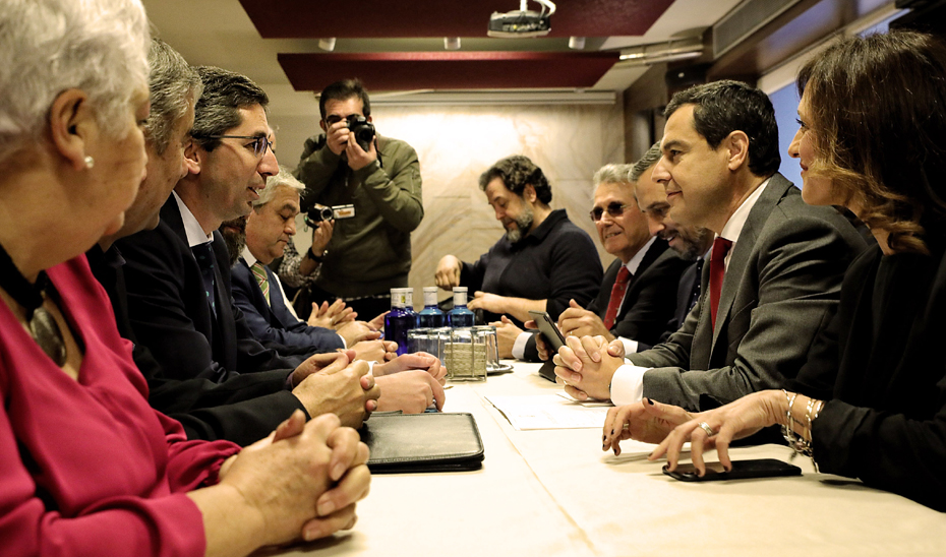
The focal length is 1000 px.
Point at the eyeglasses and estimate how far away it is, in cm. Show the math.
Position in the image: (255, 142)
Edges: (201, 135), (275, 147)
Span in the image = sqrt((275 - 201)^2 + (147 - 135)^2) = 75 px
True span: about 14.6 cm
Distance from the camera = focal length * true span / span in the image = 1000 * 14.6 / 75 = 194.7 cm
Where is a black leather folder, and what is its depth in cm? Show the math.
Position in the image: (422, 442)
Edges: (361, 439), (482, 443)
Span in the image = sqrt((482 - 361)^2 + (443 - 439)^2) = 121 px
True span: about 17.6 cm
Distance from the camera = focal length * true span / span in the image = 1000 * 17.6 / 121 = 145.5 cm
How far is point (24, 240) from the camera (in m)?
1.03
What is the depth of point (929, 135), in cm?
138.4
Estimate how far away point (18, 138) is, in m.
1.00
